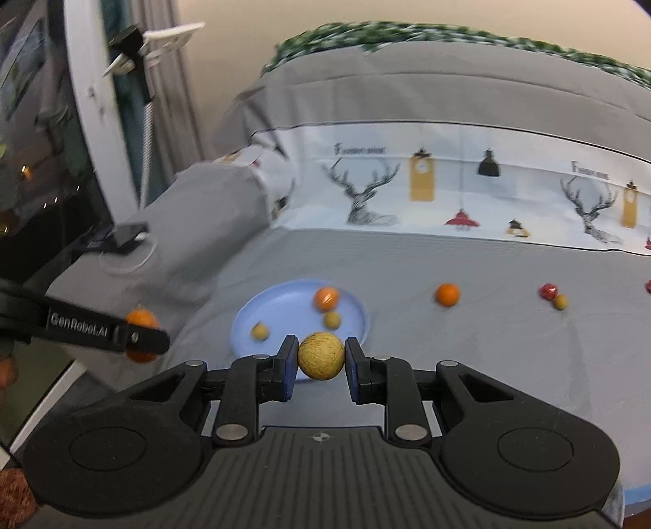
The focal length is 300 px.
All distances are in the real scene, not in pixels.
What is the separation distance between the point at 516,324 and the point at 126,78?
1.244 m

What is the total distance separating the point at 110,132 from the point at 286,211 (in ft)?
2.655

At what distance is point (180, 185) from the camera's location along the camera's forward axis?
592mm

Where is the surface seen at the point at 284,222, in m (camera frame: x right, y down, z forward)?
(-0.096, -0.127, 0.748)

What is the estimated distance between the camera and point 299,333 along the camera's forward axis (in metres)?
0.443

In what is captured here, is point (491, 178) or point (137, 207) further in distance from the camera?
point (137, 207)

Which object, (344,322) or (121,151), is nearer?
(344,322)

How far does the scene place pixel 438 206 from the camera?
68.4 cm

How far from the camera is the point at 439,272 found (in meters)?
0.529

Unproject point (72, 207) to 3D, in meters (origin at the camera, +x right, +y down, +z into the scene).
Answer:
(-1.547, -0.404, 1.370)

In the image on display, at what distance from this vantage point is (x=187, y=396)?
70 mm

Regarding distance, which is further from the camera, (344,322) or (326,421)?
(344,322)

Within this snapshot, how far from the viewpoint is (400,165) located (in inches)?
27.38

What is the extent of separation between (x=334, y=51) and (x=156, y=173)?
69.5cm

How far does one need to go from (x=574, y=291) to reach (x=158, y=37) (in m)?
1.116

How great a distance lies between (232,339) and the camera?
1.353 feet

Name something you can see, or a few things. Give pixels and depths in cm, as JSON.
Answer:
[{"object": "tan longan", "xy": [321, 355], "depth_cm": 12.4}, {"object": "plate", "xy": [276, 303], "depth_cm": 49.6}]

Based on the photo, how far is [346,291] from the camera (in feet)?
1.569
